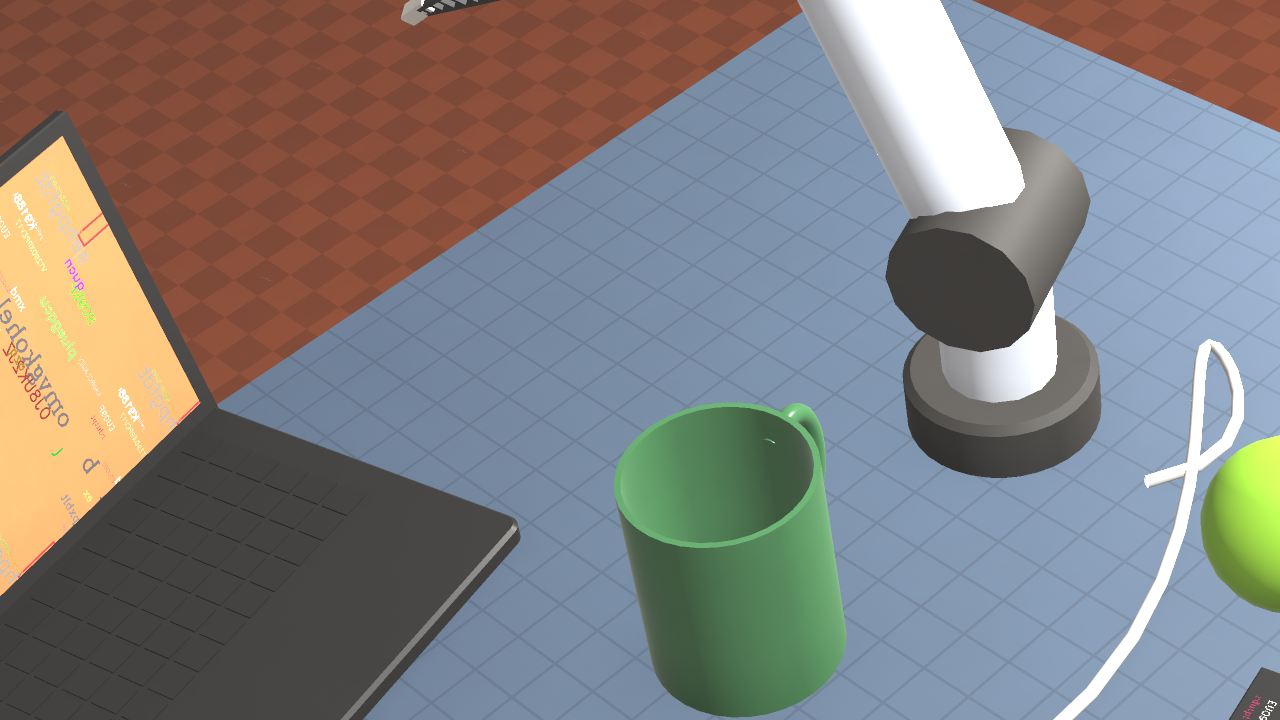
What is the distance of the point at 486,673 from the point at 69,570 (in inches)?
8.99

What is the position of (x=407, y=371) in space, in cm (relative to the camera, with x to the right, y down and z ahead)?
(-12.3, 0.6, 140.4)

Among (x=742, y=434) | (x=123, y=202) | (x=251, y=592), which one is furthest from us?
(x=123, y=202)

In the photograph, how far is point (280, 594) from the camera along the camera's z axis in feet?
4.181

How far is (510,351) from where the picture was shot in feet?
4.604

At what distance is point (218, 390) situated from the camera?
8.757 feet

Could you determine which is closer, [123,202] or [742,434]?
[742,434]

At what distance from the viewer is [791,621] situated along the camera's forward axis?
115.6cm

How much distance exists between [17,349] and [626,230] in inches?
13.91

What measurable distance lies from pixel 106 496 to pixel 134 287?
107 mm

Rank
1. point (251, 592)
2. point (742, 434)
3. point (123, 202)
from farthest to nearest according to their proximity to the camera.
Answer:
1. point (123, 202)
2. point (251, 592)
3. point (742, 434)

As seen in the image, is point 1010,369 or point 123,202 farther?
point 123,202

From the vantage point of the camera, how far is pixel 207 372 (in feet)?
8.836

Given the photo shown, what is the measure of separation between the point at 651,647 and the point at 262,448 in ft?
0.880

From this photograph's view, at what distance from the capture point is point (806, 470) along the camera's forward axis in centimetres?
117.6

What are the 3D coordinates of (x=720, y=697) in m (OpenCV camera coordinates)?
(0.036, 0.151, 1.180)

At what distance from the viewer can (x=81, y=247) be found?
130.5 cm

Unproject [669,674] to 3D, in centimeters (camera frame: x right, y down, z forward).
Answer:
(1.3, 14.2, 119.2)

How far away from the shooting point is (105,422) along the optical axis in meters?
1.330

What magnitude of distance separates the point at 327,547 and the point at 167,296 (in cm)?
155.3

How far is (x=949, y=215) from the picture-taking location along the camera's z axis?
1.195 meters

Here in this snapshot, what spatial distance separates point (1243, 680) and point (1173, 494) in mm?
120
